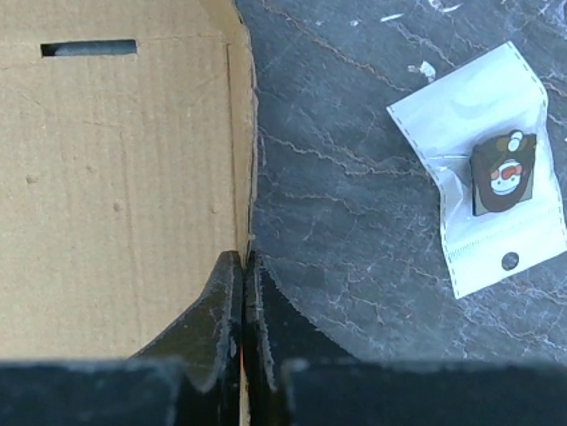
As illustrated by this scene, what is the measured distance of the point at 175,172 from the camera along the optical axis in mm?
174

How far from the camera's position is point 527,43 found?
0.193m

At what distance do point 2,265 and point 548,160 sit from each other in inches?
7.84

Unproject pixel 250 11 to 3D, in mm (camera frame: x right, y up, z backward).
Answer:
(-11, 67, -173)

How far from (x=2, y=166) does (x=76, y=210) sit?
1.10 inches

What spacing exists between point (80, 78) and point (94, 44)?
11 millimetres

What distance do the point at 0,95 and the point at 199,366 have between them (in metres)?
0.130

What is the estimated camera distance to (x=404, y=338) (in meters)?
0.208

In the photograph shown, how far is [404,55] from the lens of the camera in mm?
186

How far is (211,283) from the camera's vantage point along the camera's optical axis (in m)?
0.119

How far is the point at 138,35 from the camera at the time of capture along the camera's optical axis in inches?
6.41

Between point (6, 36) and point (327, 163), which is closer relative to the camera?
point (6, 36)

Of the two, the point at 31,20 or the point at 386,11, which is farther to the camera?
the point at 386,11

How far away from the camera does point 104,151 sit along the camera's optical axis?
0.553 ft

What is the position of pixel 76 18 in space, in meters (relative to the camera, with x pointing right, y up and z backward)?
(-0.065, 0.062, -0.159)

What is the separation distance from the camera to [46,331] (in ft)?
0.589

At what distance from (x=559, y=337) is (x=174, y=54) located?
18.9 cm

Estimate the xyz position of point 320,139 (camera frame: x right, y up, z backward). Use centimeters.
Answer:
(1.3, 2.6, -18.6)

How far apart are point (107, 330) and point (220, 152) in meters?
0.075

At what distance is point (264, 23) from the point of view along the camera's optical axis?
0.174 metres

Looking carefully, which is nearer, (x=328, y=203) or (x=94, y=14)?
(x=94, y=14)
